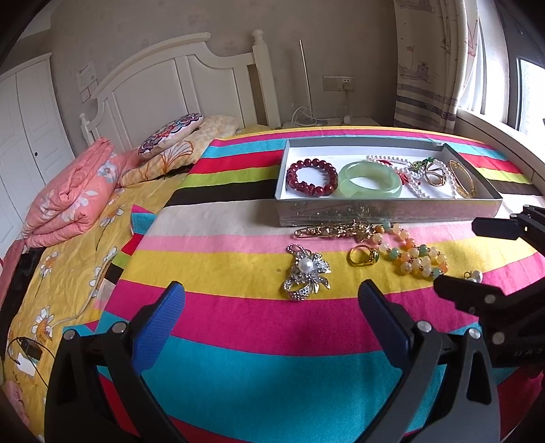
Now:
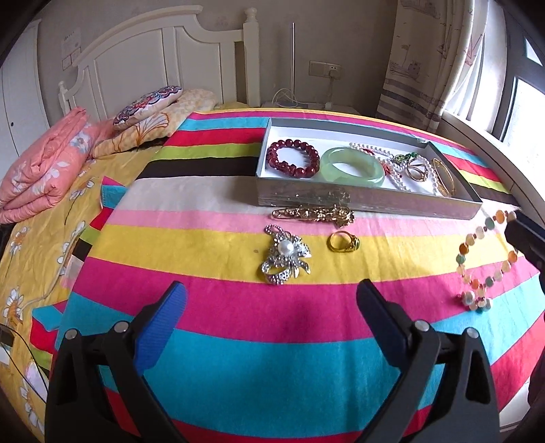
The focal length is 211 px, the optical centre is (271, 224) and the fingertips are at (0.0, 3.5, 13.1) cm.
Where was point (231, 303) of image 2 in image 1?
[254, 320]
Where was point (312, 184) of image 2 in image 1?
[331, 202]
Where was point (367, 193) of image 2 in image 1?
[385, 205]
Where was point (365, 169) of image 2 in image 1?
[383, 181]
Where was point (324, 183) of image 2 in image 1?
[342, 200]
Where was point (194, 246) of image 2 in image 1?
[220, 268]
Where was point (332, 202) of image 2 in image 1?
[351, 217]
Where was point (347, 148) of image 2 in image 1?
[363, 161]
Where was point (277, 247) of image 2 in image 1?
[298, 265]
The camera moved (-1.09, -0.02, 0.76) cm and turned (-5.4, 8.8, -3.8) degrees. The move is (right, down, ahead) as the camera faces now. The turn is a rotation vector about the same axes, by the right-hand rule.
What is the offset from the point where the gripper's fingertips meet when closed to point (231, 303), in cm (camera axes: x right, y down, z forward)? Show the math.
In image 1: (254, 320)
Lens distortion: too large to triangulate
Estimated depth ≈ 13.6 cm
Right of the camera ≈ -2.8 cm
Down from the camera ≈ 5.5 cm
Offset = (right, down, depth) - fingertips = (-2.8, 5.5, 13.6) - (0.0, 3.5, 13.1) = (-2.8, 2.0, 0.5) cm
Between the fingers? no
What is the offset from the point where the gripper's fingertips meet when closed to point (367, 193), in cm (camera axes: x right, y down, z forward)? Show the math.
In image 1: (385, 205)
Lens distortion: too large to triangulate
Estimated depth ≈ 17.7 cm
Right of the camera ≈ 8.7 cm
Down from the camera ≈ -2.8 cm
Offset = (right, down, depth) - fingertips = (8.7, -2.8, 17.7) - (0.0, 3.5, 13.1) = (8.7, -6.3, 4.6) cm
Between the fingers? no
